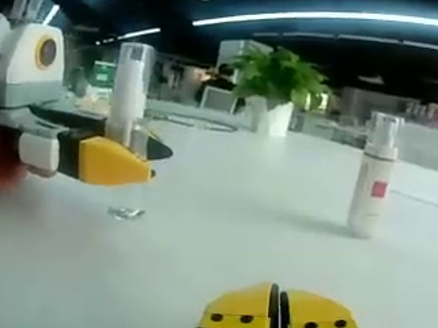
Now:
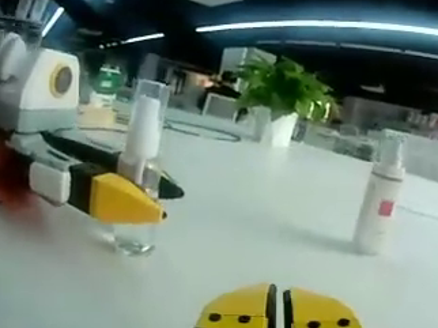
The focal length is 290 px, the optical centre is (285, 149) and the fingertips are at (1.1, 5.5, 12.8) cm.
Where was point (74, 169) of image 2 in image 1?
[62, 136]
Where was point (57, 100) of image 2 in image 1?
[43, 72]
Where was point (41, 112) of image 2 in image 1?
[27, 85]
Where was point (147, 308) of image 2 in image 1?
[138, 287]
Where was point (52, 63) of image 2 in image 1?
[36, 36]
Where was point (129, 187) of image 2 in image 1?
[117, 148]
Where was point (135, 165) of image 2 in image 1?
[122, 128]
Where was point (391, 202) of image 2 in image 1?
[383, 183]
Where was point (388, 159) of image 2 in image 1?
[380, 140]
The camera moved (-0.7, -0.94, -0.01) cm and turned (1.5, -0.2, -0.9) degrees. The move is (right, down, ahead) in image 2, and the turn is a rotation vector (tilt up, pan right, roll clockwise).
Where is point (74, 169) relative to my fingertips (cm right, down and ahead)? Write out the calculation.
Same point in image 1: (62, 136)
Lens distortion: too large to triangulate
Depth by eye ≈ 14.7 cm
Right of the camera ≈ -13.3 cm
Down from the camera ≈ 1.3 cm
From the fingertips = (right, down, depth) − fingertips = (-13.3, 1.3, 14.7) − (1.1, 5.5, 12.8) = (-14.4, -4.2, 1.9) cm
Between the fingers? no
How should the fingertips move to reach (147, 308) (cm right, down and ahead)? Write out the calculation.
Same point in image 1: (138, 287)
Lens distortion: too large to triangulate
Depth by eye ≈ 13.3 cm
Right of the camera ≈ -7.8 cm
Down from the camera ≈ 9.0 cm
From the fingertips = (right, down, depth) − fingertips = (-7.8, 9.0, 13.3) − (1.1, 5.5, 12.8) = (-8.9, 3.5, 0.5) cm
Between the fingers? no
